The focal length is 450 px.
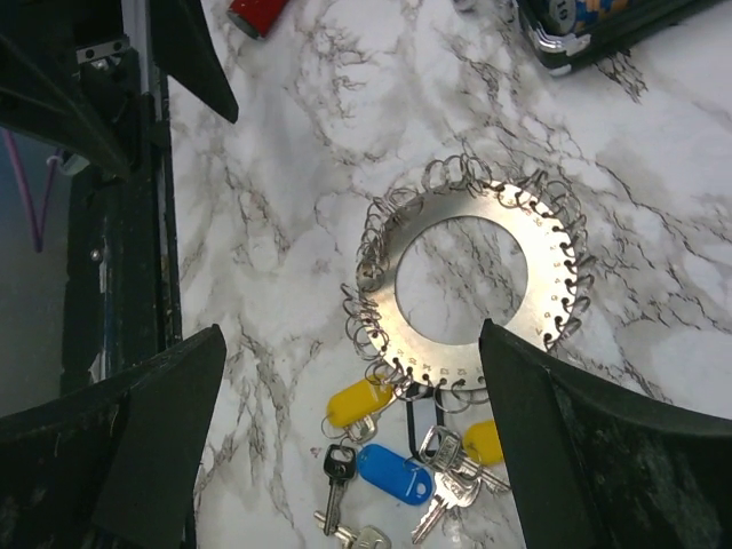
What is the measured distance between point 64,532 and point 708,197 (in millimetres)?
302

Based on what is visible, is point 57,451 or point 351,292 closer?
point 57,451

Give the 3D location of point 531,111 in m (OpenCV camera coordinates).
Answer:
(0.110, -0.113, 0.304)

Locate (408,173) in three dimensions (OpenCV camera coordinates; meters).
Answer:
(0.029, -0.076, 0.331)

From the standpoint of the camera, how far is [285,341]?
13.08 inches

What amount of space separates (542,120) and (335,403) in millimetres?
233

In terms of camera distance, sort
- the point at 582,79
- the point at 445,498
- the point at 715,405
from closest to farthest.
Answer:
1. the point at 715,405
2. the point at 445,498
3. the point at 582,79

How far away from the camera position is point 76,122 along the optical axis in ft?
0.747

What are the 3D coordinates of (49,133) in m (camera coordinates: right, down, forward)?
(-0.172, -0.077, 0.239)

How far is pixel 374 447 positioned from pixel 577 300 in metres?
0.148

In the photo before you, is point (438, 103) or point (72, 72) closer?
point (72, 72)

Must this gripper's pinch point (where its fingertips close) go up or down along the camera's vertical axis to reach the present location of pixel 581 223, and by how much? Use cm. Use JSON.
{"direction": "up", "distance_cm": 5.1}

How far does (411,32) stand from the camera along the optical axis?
1.228 feet

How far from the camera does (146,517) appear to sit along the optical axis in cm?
9.7

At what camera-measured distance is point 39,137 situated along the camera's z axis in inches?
9.52

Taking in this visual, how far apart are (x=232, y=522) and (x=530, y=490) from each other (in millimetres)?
265

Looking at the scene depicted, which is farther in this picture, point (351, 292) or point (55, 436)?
point (351, 292)

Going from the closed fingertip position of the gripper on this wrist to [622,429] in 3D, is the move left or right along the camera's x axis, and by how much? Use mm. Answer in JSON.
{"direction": "right", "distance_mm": 45}

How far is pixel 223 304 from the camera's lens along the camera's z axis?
0.371 meters

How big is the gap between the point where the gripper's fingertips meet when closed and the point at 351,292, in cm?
17.2

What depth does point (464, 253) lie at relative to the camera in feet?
0.962

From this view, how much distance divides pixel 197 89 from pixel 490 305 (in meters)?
0.240

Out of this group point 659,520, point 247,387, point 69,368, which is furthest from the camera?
point 69,368

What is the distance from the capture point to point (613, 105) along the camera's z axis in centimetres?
28.0

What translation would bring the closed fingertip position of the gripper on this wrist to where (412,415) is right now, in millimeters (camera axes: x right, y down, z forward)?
(32, 65, 124)

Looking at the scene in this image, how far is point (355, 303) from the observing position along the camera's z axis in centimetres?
31.6

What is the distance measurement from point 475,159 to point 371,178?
0.080 meters
